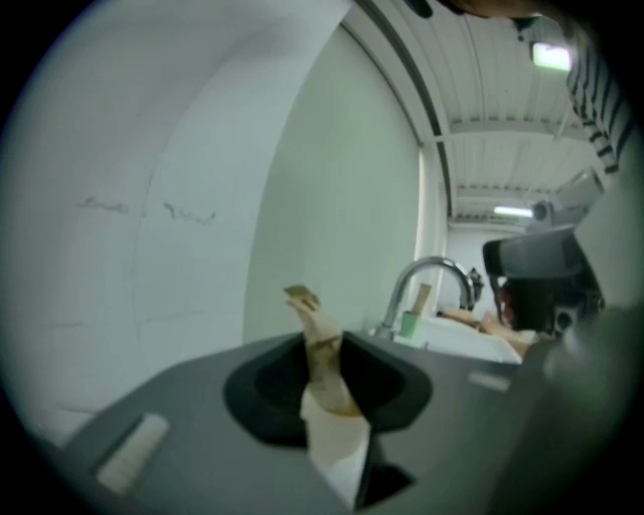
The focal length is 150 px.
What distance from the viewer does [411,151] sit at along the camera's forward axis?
1103 millimetres

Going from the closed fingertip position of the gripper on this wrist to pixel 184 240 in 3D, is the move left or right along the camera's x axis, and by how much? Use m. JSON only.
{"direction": "left", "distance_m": 0.112}

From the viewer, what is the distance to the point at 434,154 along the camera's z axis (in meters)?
1.276

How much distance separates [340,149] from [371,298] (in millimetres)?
620

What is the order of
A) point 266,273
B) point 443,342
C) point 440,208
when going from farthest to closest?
point 440,208, point 443,342, point 266,273

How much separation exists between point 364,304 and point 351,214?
1.260 ft

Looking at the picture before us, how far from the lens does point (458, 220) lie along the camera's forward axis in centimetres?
309.0

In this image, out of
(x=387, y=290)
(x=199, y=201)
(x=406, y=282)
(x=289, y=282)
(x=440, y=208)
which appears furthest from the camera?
(x=440, y=208)

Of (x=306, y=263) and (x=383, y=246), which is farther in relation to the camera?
(x=383, y=246)

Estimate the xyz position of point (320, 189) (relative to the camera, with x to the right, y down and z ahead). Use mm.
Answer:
(-9, -183, 389)

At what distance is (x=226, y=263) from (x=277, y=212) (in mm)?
219

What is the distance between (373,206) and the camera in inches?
24.08

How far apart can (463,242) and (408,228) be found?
3.663m

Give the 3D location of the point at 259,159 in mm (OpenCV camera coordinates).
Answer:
(-61, -93, 123)

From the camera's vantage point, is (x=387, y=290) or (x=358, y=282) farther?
(x=387, y=290)

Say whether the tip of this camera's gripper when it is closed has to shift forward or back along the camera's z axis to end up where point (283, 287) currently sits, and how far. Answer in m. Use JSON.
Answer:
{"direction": "forward", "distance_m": 0.226}

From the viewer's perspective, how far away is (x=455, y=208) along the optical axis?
105.18 inches

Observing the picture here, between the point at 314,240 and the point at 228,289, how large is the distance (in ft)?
0.946

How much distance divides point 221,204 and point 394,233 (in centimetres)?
88.8

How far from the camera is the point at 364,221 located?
1.855ft

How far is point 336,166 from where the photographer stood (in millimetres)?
426

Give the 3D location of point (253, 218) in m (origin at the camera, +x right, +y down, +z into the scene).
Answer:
(-0.064, -0.035, 0.128)

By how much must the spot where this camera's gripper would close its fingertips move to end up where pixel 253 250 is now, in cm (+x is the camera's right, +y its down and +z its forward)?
(-14.6, -6.6, 17.1)

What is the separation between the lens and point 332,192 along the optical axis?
1.391 feet

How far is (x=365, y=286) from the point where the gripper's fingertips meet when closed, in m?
0.543

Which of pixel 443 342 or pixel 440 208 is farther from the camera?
pixel 440 208

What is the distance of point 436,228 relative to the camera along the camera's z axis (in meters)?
1.253
